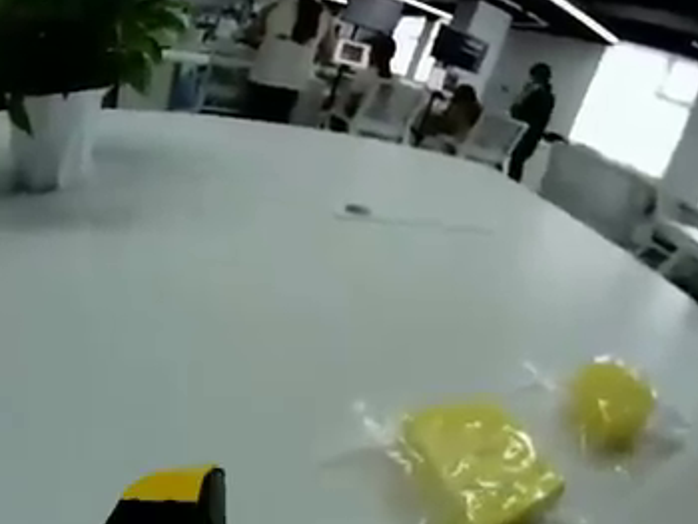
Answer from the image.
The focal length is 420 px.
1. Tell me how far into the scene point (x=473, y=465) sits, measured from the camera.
Its depth is about 7.9 in.
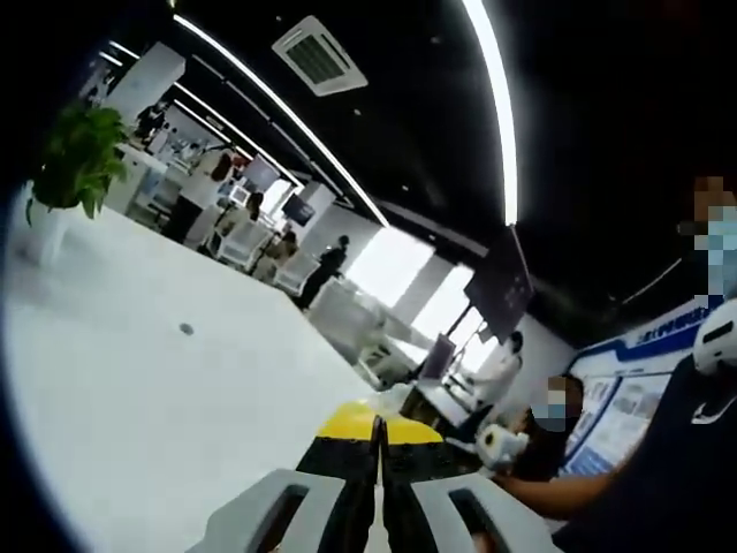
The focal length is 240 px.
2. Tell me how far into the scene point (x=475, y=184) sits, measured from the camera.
Its depth is about 106.7 in.
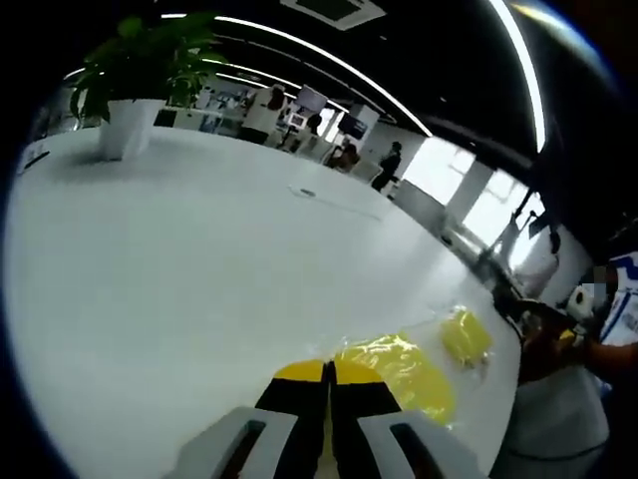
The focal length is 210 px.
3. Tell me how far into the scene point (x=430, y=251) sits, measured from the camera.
Its depth is about 24.0 in.
